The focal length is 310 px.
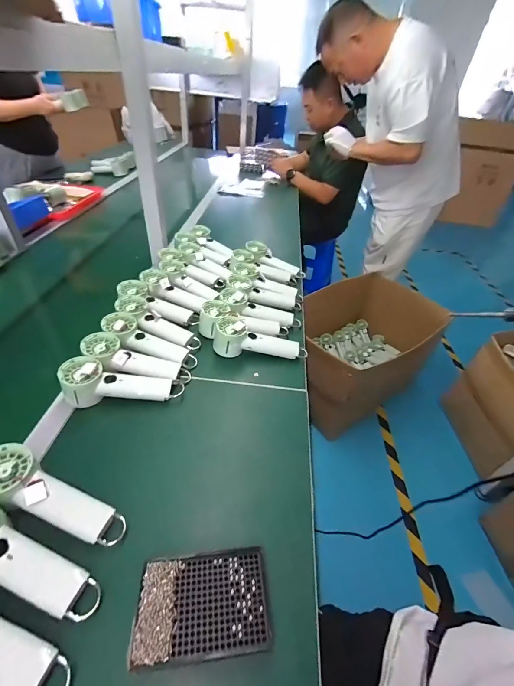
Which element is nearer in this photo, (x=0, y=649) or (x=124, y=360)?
(x=0, y=649)

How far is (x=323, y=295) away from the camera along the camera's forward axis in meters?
1.794

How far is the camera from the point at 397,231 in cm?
138.7

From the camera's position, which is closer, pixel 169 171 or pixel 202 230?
pixel 202 230

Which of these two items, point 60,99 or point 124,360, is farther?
point 60,99

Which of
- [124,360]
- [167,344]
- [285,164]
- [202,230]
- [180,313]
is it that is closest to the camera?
[124,360]

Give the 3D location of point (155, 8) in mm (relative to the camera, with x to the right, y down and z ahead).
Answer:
(-261, -861, 790)

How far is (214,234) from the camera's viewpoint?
78.92 inches

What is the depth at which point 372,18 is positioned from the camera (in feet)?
3.377

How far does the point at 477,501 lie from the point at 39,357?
4.954ft

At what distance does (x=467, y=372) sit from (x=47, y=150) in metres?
2.152

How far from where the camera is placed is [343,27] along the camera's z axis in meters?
1.041

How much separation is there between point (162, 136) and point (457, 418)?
8.046 ft

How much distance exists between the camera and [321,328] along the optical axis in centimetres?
186.4

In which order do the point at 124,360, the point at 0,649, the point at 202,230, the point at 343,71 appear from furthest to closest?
the point at 343,71 → the point at 202,230 → the point at 124,360 → the point at 0,649

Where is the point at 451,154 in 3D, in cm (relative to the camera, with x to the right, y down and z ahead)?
(75.0, -72.6, 118.3)

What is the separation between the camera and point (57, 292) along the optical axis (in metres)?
0.996

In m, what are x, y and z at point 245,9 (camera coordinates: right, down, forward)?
(-0.063, -1.915, 1.762)

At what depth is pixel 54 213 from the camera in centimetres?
103.7

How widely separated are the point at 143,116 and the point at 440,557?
1638 mm

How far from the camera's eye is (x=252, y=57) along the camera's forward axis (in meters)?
1.919

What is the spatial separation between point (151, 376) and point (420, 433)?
4.316 feet

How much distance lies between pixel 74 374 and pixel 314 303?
4.934 feet
